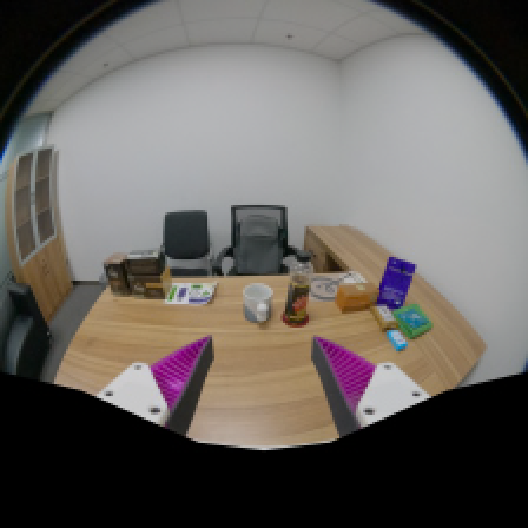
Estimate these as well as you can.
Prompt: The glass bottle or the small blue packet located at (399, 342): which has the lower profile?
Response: small blue packet

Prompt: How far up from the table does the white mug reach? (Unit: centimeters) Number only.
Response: 8.7

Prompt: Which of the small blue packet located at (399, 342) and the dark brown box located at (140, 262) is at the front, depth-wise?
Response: small blue packet

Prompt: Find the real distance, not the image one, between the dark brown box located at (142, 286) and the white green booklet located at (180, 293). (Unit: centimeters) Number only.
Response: 15.0

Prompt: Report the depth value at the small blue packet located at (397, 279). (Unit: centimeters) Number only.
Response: 65.5

